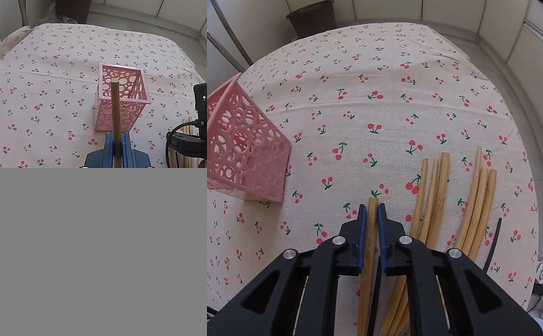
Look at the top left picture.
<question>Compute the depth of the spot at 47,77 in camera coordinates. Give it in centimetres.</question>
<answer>38.0 centimetres.</answer>
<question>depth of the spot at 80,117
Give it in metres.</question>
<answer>0.326 metres.</answer>
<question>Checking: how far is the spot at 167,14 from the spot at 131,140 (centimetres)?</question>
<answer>116.7 centimetres.</answer>
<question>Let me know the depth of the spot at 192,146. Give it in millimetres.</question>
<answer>184 millimetres.</answer>
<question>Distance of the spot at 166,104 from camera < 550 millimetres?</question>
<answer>Yes.</answer>
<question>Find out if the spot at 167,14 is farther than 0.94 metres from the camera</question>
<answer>Yes.</answer>
